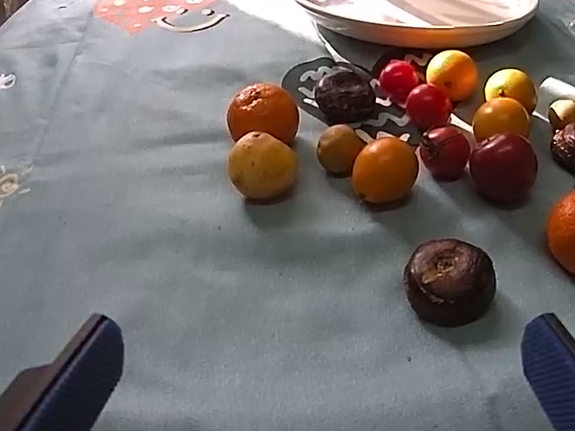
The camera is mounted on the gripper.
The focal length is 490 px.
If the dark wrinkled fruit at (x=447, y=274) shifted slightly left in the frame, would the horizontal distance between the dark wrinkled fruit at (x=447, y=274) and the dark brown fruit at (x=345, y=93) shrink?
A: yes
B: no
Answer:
A
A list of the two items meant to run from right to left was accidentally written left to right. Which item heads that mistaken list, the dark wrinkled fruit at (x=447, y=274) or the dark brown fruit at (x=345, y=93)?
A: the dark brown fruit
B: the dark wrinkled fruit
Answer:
A
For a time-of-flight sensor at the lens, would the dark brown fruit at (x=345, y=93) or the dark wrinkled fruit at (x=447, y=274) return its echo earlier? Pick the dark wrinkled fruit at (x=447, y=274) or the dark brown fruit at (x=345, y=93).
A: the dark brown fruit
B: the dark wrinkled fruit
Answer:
B
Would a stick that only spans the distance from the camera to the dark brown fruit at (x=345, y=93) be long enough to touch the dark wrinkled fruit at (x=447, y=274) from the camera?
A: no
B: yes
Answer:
B
